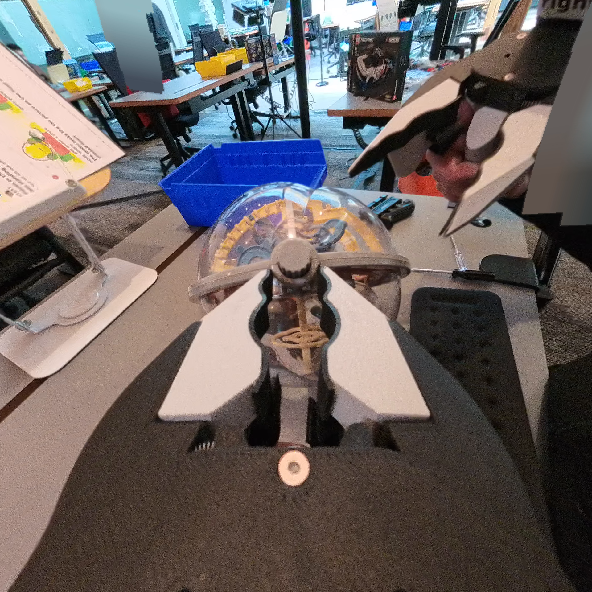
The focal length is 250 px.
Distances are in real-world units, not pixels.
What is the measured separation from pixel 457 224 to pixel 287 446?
250 mm

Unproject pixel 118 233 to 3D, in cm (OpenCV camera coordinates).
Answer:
(-154.7, -54.6, 216.2)

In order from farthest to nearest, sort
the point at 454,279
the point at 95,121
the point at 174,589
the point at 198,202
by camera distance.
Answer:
the point at 95,121, the point at 198,202, the point at 454,279, the point at 174,589

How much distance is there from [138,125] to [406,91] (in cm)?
243.4

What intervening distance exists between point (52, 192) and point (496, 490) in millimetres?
475

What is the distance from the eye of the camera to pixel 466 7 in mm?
3843

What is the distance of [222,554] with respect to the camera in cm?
3.9

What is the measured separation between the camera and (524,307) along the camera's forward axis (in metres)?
0.32

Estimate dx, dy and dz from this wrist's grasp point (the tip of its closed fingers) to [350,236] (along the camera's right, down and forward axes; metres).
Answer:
(0.039, -0.027, 0.026)

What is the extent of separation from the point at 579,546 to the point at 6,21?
27.606 ft

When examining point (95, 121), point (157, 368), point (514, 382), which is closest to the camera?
point (157, 368)

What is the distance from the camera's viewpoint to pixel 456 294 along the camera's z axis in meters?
0.33

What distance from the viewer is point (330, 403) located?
7.2cm

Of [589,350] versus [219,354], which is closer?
[219,354]

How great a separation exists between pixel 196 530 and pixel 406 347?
0.231ft

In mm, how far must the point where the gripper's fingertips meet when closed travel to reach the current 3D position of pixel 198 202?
433

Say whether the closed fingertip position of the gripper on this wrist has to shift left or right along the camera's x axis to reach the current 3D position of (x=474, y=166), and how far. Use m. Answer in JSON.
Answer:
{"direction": "right", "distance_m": 0.157}

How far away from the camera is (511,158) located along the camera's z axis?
0.510 ft

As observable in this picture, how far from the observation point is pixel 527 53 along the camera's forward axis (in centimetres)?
17.5

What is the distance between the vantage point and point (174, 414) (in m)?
0.06

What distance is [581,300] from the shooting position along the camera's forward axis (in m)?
1.17

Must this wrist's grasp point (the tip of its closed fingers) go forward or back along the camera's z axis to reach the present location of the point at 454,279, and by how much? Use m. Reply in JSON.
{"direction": "forward", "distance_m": 0.217}

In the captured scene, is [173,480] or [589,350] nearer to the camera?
[173,480]

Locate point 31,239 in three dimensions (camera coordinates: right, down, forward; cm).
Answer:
(-114.5, -24.7, 107.7)

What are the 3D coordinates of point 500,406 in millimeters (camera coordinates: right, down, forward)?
(191, 103, 232)

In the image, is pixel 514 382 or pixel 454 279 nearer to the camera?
pixel 514 382
